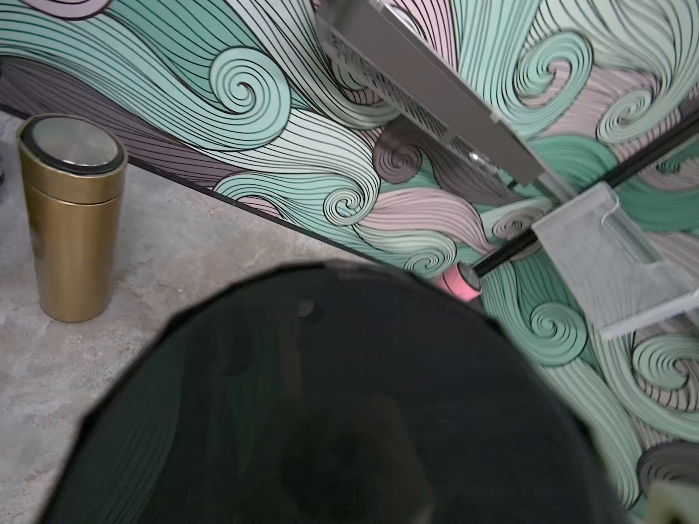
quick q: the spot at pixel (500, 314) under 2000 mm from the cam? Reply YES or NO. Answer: YES
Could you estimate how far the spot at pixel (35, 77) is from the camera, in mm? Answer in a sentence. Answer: From the lens, the spot at pixel (35, 77) is about 418 mm away.
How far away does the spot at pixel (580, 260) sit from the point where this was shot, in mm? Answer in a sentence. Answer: The distance between the lens and the spot at pixel (580, 260) is 668 mm.
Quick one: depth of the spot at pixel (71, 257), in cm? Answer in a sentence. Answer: Measured from the camera, the spot at pixel (71, 257) is 25.2 cm away.
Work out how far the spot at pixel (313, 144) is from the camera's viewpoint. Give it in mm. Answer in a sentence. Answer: From where the picture was taken, the spot at pixel (313, 144) is about 574 mm away.
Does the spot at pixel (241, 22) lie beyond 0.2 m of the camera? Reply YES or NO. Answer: YES
